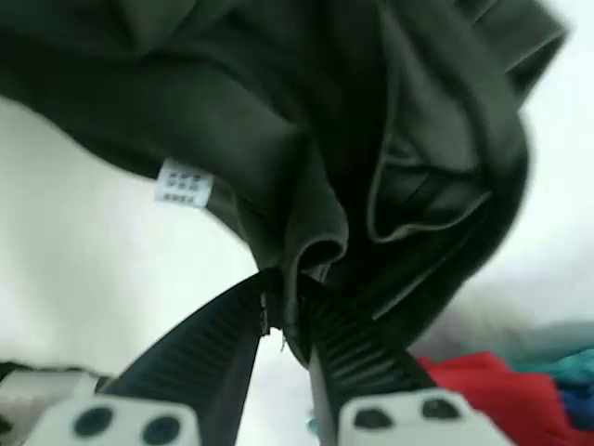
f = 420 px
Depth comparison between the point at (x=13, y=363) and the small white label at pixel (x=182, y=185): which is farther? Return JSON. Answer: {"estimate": "point at (x=13, y=363)"}
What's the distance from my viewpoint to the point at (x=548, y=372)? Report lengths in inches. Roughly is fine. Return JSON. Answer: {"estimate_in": 8}
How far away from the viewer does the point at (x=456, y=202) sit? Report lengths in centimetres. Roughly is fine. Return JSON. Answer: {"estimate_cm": 17}
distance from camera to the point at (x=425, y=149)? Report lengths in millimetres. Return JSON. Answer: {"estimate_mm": 163}
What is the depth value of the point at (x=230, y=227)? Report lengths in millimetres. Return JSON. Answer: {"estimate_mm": 189}
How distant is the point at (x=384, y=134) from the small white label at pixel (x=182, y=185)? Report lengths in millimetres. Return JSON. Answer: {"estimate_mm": 85}
